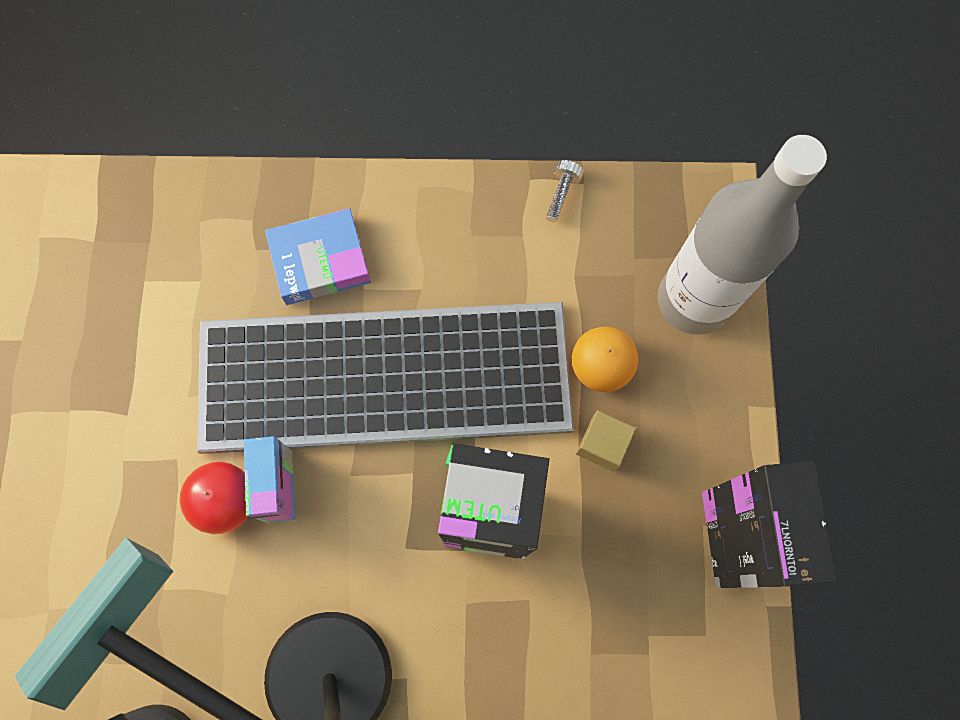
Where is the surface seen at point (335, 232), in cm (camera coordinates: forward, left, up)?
(87.3, 14.3, 12.7)

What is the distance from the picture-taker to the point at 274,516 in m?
0.779

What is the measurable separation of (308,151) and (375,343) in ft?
3.207

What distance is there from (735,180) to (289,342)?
48.9cm

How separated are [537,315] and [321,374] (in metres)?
0.218

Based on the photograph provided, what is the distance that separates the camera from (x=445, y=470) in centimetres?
84.0

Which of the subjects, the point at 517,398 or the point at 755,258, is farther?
the point at 517,398

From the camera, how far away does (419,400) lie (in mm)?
840

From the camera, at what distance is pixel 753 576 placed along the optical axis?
2.307 feet

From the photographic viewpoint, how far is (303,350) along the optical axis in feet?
2.804

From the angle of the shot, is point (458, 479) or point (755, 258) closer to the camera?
point (458, 479)

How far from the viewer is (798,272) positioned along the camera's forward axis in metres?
1.664

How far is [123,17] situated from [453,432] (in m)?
1.413

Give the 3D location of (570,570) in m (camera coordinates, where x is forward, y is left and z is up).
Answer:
(0.817, -0.084, -0.196)

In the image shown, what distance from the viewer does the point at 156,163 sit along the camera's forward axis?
3.018 ft

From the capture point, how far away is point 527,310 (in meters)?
0.868

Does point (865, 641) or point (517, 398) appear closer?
point (517, 398)
